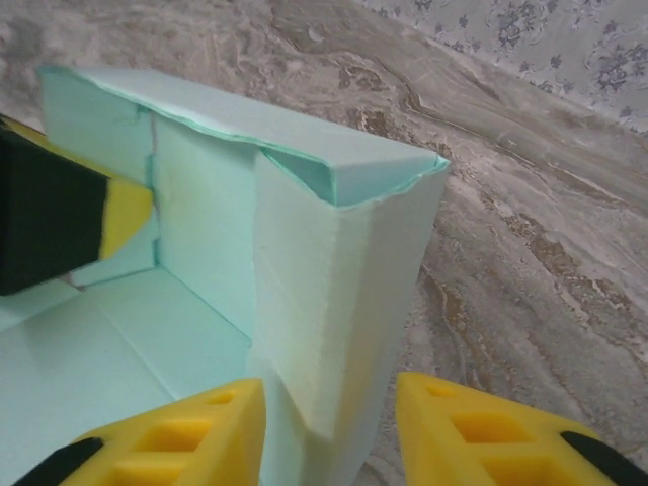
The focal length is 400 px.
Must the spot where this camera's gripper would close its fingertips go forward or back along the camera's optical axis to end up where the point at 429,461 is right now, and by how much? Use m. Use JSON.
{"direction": "back", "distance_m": 0.026}

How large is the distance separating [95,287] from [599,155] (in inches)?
16.23

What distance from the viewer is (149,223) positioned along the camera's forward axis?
0.198 meters

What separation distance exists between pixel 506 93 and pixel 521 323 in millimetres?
269

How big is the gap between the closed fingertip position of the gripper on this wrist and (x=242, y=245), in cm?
8.4

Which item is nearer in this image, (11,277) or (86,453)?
(86,453)

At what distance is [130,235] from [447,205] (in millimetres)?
221

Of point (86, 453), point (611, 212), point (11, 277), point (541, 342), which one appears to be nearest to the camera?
point (86, 453)

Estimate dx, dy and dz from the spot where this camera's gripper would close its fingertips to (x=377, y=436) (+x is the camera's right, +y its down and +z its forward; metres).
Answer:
(0.025, 0.063, 0.107)

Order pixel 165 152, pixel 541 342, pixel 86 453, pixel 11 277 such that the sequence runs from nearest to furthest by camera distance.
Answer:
pixel 86 453 → pixel 11 277 → pixel 165 152 → pixel 541 342

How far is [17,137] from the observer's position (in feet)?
0.444

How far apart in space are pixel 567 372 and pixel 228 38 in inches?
16.99

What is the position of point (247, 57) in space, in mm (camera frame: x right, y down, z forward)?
(-80, -192, 405)

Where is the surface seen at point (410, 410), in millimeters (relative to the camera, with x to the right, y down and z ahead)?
(17, 34, 80)

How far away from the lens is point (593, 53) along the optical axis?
39.9cm

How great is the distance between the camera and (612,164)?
352 millimetres

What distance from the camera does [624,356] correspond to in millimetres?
239

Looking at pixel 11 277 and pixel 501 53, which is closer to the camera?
pixel 11 277

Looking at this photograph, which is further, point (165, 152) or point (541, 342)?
point (541, 342)

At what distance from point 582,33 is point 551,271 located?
0.283 m

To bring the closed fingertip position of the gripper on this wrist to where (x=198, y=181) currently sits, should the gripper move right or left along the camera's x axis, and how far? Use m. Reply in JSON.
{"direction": "left", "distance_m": 0.054}

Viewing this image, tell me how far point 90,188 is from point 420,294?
0.623 ft

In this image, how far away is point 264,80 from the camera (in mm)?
382

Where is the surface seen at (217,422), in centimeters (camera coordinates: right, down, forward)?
(-1.9, 3.2, 6.9)

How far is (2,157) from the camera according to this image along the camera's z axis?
0.427 feet

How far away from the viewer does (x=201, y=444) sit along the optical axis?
62 millimetres

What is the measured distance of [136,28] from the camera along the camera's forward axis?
0.420 meters
